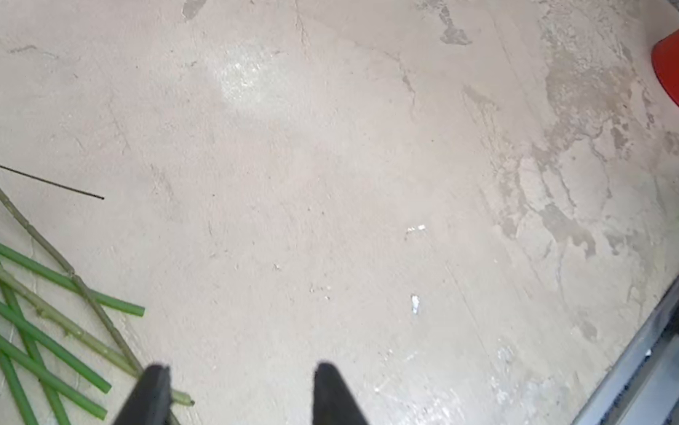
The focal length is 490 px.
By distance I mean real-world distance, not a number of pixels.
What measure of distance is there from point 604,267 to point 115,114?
15.17 inches

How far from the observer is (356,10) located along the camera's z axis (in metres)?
0.426

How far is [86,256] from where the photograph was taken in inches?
10.92

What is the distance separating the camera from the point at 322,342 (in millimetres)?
323

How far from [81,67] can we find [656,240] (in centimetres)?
47.6

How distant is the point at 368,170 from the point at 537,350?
0.518ft

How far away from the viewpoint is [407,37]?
43.9cm

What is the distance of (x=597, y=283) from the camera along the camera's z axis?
42.9cm

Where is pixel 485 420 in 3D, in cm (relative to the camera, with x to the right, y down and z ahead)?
(8.4, 11.5, 35.4)

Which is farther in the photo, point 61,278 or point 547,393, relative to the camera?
point 547,393

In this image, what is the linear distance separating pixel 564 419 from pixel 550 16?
0.354m

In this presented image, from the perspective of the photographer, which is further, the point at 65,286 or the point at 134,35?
the point at 134,35

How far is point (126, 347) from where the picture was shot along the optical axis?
10.69 inches

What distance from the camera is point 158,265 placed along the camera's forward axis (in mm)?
293

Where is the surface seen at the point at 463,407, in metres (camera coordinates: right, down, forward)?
(0.071, 0.108, 0.351)

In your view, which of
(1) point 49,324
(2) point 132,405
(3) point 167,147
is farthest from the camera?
(3) point 167,147

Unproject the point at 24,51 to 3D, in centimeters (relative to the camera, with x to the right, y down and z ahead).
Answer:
(-21.8, -10.2, 29.3)

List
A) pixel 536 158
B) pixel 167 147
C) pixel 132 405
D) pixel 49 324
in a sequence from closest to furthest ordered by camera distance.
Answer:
pixel 132 405 → pixel 49 324 → pixel 167 147 → pixel 536 158

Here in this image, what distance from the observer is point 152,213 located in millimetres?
300

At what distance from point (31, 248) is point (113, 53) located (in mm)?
139

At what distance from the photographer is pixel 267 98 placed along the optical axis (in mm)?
361

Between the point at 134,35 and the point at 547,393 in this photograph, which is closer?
the point at 134,35

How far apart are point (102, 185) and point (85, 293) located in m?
0.063
